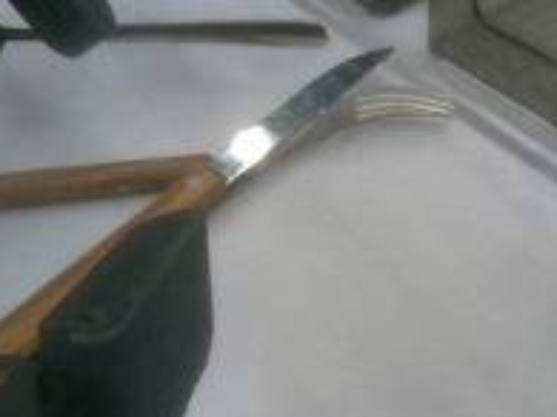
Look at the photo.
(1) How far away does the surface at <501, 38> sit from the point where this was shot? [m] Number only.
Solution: 0.258
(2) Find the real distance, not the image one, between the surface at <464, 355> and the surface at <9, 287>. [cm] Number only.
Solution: 16.6
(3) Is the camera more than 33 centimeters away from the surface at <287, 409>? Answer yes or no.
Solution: No
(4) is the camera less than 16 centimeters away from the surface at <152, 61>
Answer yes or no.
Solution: No
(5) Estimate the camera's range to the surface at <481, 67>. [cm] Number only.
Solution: 27.8
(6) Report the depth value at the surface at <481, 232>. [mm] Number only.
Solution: 227
